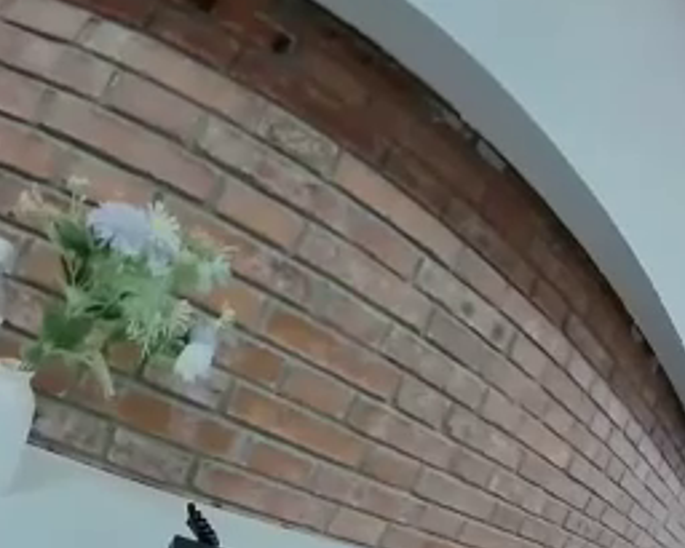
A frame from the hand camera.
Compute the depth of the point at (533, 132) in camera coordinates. 0.595 m
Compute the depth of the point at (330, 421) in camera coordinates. 0.571 m
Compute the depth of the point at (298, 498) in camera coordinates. 0.541 m
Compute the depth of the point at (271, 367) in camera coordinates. 0.536 m
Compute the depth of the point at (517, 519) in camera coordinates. 0.767 m
